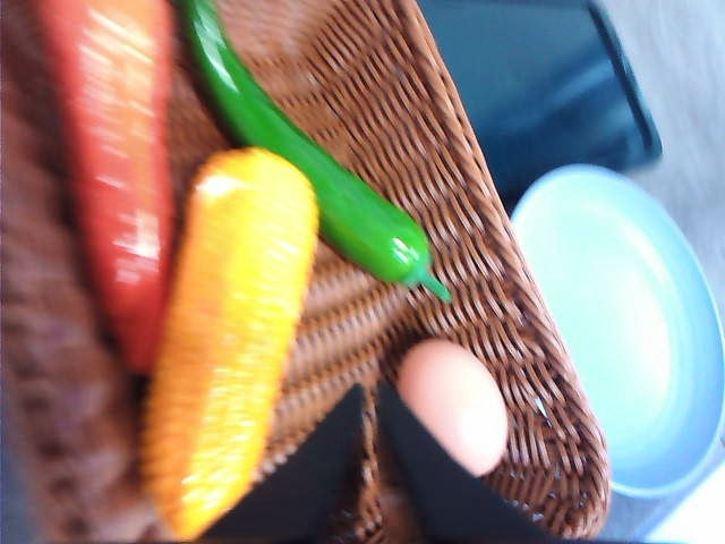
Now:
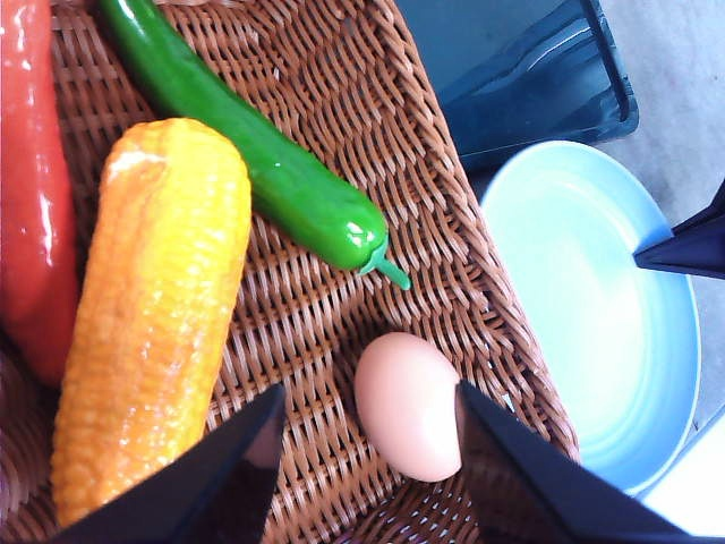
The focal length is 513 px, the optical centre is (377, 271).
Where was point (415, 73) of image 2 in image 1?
[456, 113]
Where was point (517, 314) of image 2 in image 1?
[547, 324]
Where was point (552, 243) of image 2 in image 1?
[580, 266]
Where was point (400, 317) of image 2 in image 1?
[439, 328]
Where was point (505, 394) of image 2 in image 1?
[537, 398]
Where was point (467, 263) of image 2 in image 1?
[501, 278]
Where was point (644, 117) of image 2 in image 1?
[668, 149]
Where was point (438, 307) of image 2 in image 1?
[475, 318]
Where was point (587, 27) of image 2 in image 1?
[612, 67]
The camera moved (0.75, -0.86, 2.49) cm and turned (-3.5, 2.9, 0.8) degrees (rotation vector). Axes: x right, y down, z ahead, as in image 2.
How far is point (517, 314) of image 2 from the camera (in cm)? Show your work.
Same point in image 1: (547, 324)
Lens distortion: small
Corrected for the turn = (547, 324) rotated by (3.5, -2.9, -0.8) degrees = (518, 290)
Shift in y = 290 - 314 = -24 px
Pixels from centre = 290 - 271 = 19 px
Depth = (focal length * move down - pixels from centre * move ahead) / shift = (513 * (-0.86) - 19 * 2.49) / (-24) = (-441.18 - 47.31) / (-24) = -488.49 / (-24) = 20.4 cm
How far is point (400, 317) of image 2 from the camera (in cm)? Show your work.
Same point in image 1: (439, 328)
Lens distortion: small
Corrected for the turn = (439, 328) rotated by (3.5, -2.9, -0.8) degrees = (413, 296)
Shift in y = 296 - 317 = -21 px
Pixels from centre = 296 - 271 = 25 px
Depth = (focal length * move down - pixels from centre * move ahead) / shift = (513 * (-0.86) - 25 * 2.49) / (-21) = (-441.18 - 62.25) / (-21) = -503.43 / (-21) = 24.0 cm
